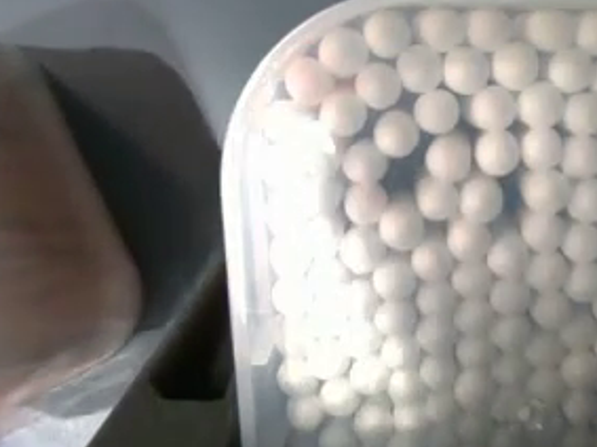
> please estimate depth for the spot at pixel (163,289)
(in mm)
About 173 millimetres from the camera.
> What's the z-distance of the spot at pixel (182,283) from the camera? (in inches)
The spot at pixel (182,283) sits about 6.8 inches away.
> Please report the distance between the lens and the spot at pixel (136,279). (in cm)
Approximately 17.2 centimetres.
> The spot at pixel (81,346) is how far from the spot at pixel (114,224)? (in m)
About 0.039 metres, straight-line.
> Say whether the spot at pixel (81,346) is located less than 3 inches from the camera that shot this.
no
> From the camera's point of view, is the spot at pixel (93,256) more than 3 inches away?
yes
